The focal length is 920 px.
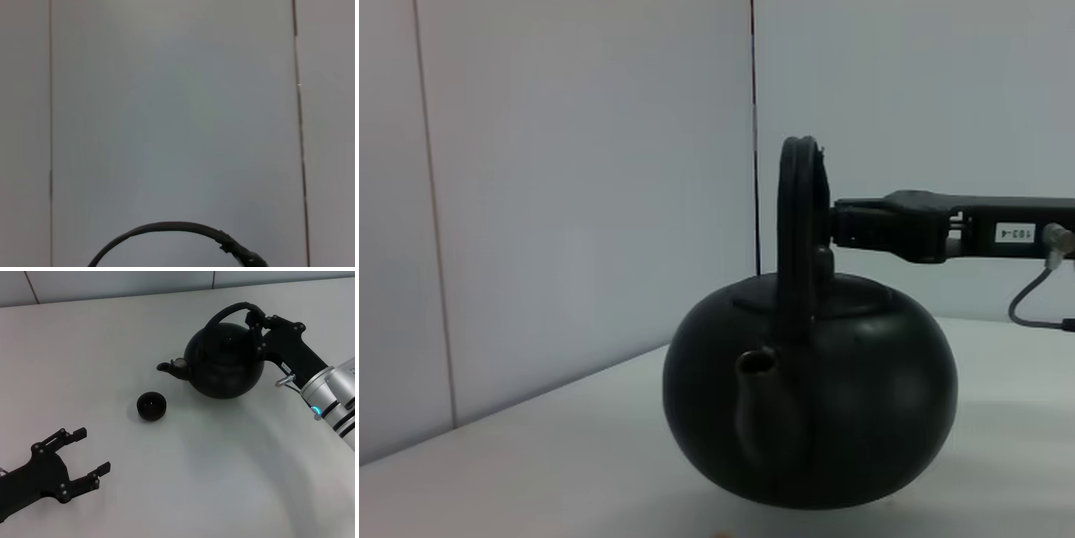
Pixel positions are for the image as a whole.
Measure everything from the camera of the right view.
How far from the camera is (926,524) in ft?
1.427

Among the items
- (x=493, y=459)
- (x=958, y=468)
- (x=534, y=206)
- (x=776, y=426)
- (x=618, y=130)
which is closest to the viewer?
(x=776, y=426)

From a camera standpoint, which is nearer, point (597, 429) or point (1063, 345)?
point (597, 429)

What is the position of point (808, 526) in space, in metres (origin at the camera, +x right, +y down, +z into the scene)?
(0.044, 0.123, 0.438)

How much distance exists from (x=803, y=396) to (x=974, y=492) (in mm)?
179

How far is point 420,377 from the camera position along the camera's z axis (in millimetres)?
598

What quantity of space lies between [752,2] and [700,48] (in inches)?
4.17

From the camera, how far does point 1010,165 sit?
32.34 inches

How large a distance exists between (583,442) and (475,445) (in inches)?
2.68

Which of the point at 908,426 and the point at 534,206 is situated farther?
the point at 534,206

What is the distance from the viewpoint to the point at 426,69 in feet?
1.929

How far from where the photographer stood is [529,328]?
67.9 cm

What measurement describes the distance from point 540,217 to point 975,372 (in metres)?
0.342

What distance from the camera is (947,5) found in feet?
2.704

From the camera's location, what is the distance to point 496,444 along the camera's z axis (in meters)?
0.580

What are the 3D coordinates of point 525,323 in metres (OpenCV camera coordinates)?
(-0.138, 0.040, 0.674)

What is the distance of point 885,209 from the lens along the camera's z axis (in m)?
0.415

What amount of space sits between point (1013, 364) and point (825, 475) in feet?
1.327

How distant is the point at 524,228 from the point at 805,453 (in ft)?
1.254

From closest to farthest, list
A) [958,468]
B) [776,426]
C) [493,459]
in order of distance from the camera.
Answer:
[776,426], [958,468], [493,459]

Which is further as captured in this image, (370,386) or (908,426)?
(370,386)

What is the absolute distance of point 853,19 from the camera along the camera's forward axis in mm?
867

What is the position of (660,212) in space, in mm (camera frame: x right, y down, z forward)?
(-49, -49, 804)
